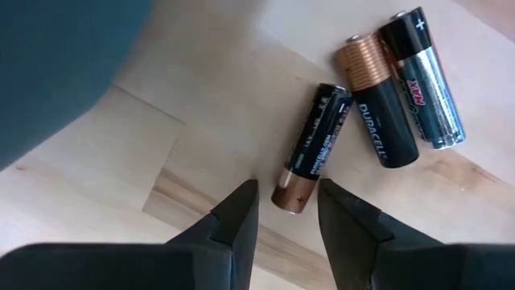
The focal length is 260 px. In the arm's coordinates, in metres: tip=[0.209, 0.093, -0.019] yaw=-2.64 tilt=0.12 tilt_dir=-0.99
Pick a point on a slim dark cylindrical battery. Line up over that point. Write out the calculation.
Slim dark cylindrical battery: at (316, 147)
Where the gripper would land: (284, 191)
Gap right in the picture ≈ 0.009 m
Gap up in the picture ≈ 0.023 m
Picture right, in the arm's axes = (cos(yaw), sin(yaw)) = (cos(-2.64), sin(-2.64)) = (-0.877, -0.481)
Picture up, in the arm's axes = (-sin(yaw), cos(yaw)) = (0.481, -0.877)
Move = gap right × picture right + gap up × picture up = 0.009 × (-0.877, -0.481) + 0.023 × (0.481, -0.877) = (0.003, -0.025) m
Goal = tip + move = (0.209, 0.093) + (0.003, -0.025) = (0.212, 0.068) m
Length of the move = √(0.003² + (-0.025)²) = 0.025 m
Lined up before the move (within 0.02 m)? 0.025 ≥ 0.02, so no
